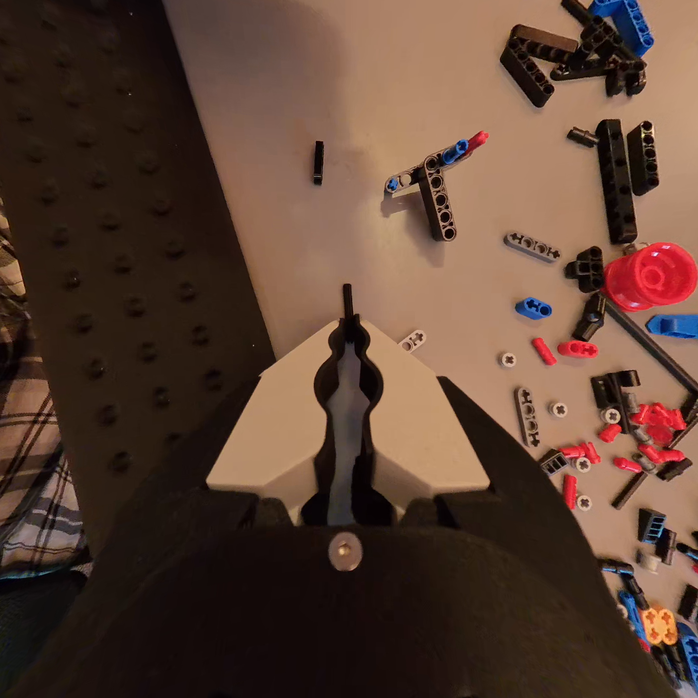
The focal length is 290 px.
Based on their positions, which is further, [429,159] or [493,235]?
[493,235]

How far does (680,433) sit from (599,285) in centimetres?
8.6

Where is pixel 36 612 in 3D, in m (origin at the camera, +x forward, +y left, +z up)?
(0.218, 0.232, -0.196)

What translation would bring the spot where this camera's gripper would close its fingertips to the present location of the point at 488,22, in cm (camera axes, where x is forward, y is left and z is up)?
(2.1, -8.2, 17.9)

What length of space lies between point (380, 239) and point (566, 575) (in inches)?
5.88

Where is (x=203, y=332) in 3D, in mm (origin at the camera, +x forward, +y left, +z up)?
(133, 66, 8)

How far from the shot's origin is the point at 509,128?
0.17 metres

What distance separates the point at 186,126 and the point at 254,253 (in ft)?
0.23

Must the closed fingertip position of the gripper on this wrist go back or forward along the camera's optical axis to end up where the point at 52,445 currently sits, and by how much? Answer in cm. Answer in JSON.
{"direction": "forward", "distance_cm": 4.7}

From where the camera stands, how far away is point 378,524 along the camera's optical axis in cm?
14.6

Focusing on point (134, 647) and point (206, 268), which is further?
point (206, 268)

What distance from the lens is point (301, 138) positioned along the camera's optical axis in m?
0.16

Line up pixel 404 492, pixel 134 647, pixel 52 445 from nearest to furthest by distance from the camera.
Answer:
pixel 134 647 < pixel 404 492 < pixel 52 445

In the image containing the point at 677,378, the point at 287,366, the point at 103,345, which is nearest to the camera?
the point at 287,366

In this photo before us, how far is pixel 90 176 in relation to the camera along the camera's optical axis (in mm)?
138

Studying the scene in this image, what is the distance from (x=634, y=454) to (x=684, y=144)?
0.590ft

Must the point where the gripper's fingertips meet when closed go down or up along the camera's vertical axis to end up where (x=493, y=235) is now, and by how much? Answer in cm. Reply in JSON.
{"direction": "up", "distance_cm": 4.8}

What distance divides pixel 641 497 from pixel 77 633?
0.22 m

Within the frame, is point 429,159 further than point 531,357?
No

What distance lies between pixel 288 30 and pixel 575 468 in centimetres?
29.0

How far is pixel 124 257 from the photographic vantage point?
5.32 inches

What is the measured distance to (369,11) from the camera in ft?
0.56

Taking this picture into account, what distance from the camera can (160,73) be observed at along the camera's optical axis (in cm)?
14.7

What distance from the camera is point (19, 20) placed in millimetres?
145

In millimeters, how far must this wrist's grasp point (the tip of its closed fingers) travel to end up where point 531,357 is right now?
99

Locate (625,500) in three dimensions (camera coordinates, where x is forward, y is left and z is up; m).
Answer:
(0.146, -0.138, -0.076)

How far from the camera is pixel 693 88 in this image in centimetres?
17.2
